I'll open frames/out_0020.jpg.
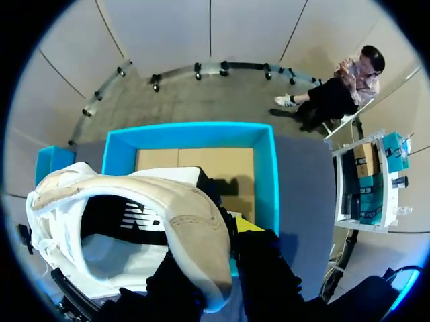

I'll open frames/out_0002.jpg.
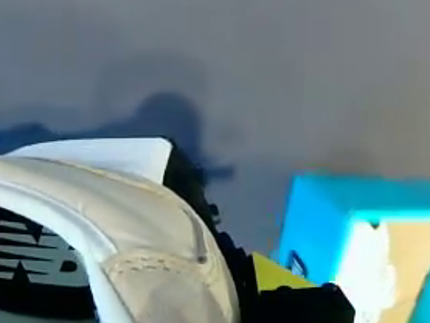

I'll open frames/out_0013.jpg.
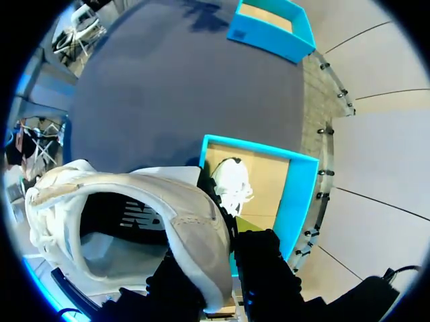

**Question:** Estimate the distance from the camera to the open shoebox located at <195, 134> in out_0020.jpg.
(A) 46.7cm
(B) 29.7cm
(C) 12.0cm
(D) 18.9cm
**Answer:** (B)

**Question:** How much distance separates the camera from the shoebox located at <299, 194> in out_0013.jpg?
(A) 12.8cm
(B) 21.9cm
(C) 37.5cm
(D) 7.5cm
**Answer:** (C)

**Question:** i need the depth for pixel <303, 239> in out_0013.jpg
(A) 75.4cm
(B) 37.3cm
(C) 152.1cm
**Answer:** (C)

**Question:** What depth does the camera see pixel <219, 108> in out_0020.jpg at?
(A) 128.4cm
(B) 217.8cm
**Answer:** (A)

